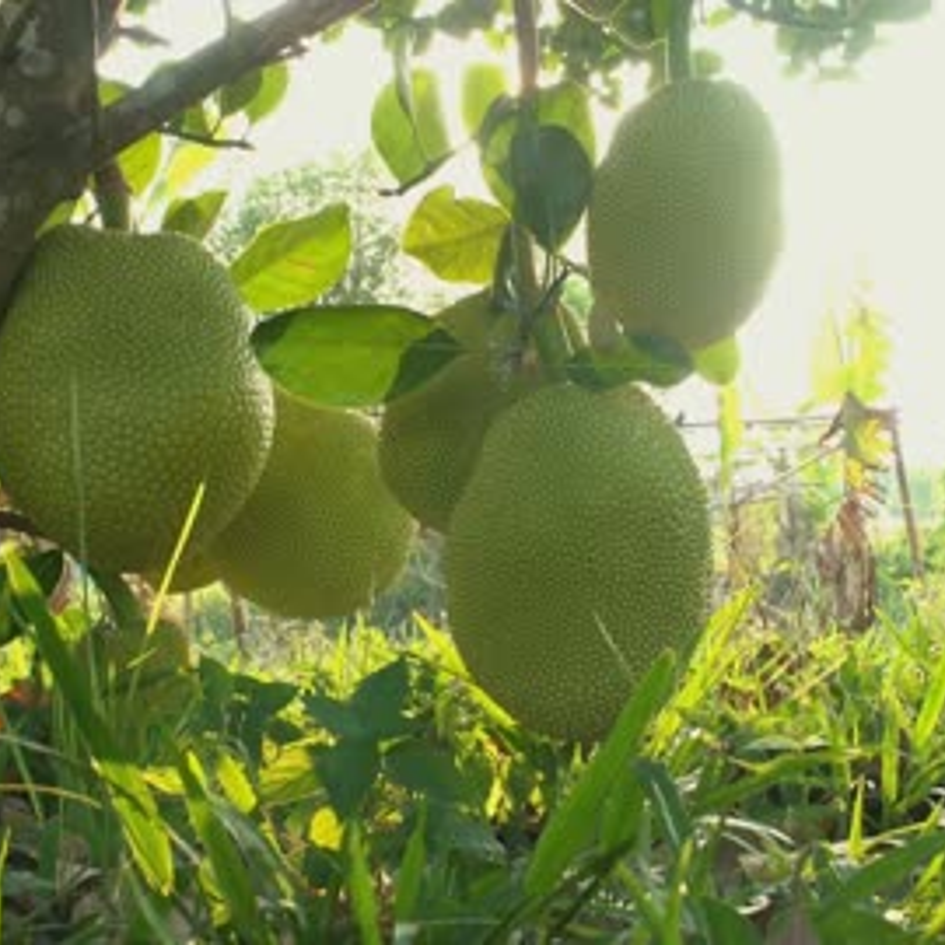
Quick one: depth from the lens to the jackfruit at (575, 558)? 2.29 m
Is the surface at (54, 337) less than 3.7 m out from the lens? Yep
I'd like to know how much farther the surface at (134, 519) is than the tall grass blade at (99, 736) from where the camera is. 0.71 m
